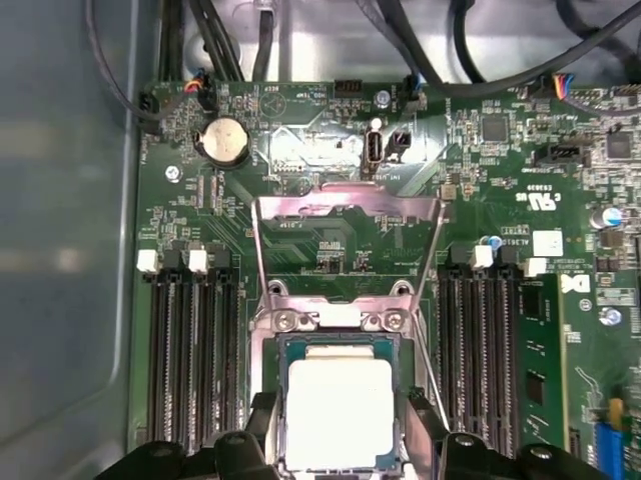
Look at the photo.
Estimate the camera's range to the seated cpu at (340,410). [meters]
Roughly 0.162 meters from the viewpoint.

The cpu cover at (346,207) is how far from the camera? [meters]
Approximately 0.178 meters.

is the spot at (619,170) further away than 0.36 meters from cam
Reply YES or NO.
NO

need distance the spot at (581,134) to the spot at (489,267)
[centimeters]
It comes to 8.0 centimeters.

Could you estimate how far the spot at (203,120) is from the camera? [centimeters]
Looks like 18.1 centimeters.

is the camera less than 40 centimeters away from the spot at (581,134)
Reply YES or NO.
YES

